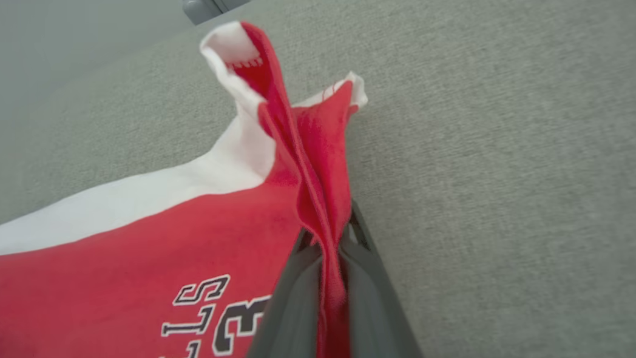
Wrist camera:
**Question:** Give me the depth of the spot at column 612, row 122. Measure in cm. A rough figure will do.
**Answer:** 12 centimeters

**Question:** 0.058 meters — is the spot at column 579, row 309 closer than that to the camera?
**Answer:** no

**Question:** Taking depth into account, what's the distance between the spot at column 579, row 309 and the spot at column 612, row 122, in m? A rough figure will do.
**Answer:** 0.08 meters

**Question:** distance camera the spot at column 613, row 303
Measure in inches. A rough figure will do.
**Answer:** 4 inches

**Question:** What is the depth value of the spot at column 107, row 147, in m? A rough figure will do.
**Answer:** 0.21 meters

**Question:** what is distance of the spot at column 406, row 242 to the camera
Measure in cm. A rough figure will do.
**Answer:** 13 centimeters

